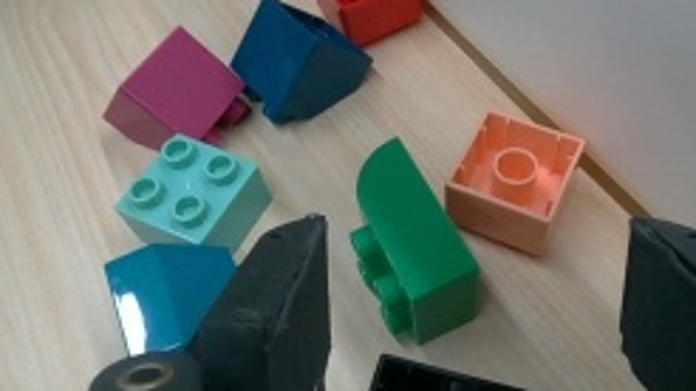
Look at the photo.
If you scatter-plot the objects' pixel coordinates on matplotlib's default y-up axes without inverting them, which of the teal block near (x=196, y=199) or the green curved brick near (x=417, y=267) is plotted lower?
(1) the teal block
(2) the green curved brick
(1)
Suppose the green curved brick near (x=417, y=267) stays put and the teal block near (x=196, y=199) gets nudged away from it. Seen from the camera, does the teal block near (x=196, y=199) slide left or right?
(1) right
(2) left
(2)
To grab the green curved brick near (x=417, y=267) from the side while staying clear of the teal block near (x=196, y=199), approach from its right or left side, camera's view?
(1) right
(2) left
(1)
